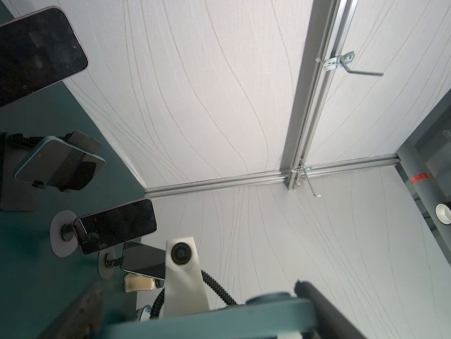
After exchanging the two side halves of this picture, would the right half contain the dark phone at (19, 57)?
[A] yes
[B] no
=> [A]
Would a rightward sideways sweep of the gripper, in the camera's view, be the direction that could clip the dark phone?
[A] yes
[B] no
=> [B]
Swinging the camera right or left: which one points it more away from the matte black hinged phone stand at (17, 193)?
[A] left
[B] right
=> [B]
